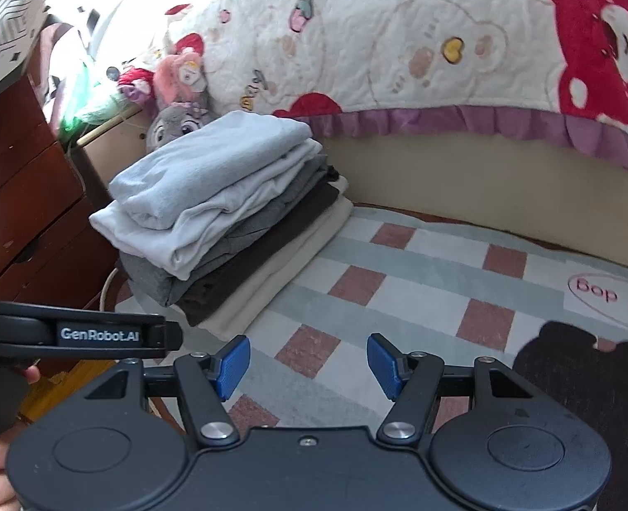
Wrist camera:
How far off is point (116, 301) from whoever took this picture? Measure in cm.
54.6 cm
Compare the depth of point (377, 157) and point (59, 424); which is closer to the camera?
point (59, 424)
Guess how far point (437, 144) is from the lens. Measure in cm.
45.1 cm
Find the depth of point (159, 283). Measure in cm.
31.8 cm
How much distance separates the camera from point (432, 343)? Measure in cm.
34.9 cm
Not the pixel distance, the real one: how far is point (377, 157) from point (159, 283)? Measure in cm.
42.5 cm
